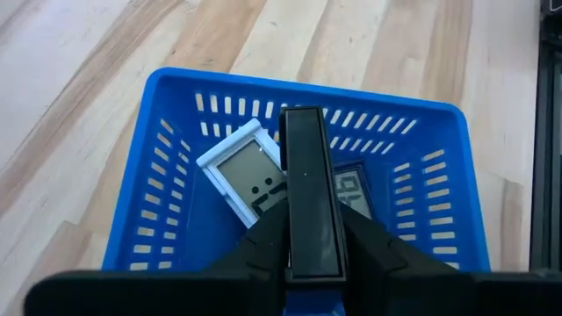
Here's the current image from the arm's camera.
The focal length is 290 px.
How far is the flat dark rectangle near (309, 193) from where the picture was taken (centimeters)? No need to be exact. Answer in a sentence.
The flat dark rectangle near (309, 193) is at a depth of 9 centimeters.
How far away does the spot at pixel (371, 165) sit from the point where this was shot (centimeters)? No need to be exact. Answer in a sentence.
The z-distance from the camera to the spot at pixel (371, 165) is 18 centimeters.
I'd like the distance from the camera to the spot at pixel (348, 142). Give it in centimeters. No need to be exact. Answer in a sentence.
Looking through the camera, the spot at pixel (348, 142) is about 17 centimeters away.
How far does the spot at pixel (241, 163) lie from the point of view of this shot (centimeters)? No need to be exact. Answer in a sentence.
The estimated depth of the spot at pixel (241, 163) from the camera is 13 centimeters.
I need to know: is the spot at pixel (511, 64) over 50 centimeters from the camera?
No
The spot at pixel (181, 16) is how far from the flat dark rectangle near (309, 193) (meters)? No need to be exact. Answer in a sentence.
Between the flat dark rectangle near (309, 193) and the spot at pixel (181, 16), the distance is 0.18 meters.
